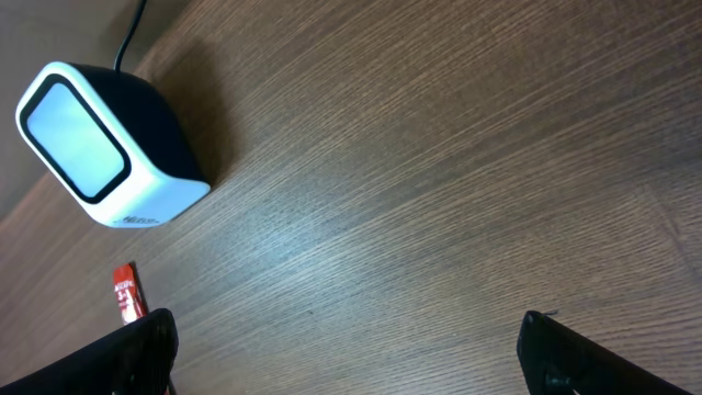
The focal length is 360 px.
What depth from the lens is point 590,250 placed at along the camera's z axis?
0.649ft

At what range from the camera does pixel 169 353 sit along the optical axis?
9.2cm

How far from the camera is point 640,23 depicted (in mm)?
180

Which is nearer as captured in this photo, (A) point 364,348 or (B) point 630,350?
(B) point 630,350

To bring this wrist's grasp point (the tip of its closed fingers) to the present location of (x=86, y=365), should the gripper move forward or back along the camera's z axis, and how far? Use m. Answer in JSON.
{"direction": "back", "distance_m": 0.031}

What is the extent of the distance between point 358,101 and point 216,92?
0.13 meters

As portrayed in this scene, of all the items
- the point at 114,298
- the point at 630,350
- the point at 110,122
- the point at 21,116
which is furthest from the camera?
the point at 114,298

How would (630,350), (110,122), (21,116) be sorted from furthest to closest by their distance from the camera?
(21,116) → (110,122) → (630,350)

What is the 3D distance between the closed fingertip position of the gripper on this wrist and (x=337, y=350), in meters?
0.20

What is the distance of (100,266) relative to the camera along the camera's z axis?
391 millimetres

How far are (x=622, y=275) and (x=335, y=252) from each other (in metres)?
0.17

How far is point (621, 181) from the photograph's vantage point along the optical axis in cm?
18.9

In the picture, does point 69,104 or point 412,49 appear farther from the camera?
point 69,104

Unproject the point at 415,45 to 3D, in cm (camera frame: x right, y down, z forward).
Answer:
(4.3, -9.7, 22.7)

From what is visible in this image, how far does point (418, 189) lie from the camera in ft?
0.77

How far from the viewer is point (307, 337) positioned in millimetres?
283

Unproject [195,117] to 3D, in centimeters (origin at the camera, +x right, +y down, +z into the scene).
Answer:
(-13.2, -6.9, 30.9)

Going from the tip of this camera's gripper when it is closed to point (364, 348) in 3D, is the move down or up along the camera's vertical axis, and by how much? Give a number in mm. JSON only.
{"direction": "down", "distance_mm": 77}

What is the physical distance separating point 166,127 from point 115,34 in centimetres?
13.4

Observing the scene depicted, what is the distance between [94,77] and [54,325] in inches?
14.36

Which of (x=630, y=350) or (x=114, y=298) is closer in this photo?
(x=630, y=350)

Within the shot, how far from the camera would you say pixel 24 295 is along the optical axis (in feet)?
1.53

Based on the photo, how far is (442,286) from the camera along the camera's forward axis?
0.23 meters

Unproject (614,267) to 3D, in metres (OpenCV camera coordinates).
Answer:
(0.147, 0.039, 0.194)

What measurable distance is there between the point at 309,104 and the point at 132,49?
0.667ft

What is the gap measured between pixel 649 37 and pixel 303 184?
8.67 inches

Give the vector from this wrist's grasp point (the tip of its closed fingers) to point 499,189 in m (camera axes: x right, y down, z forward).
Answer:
(0.092, -0.039, 0.120)
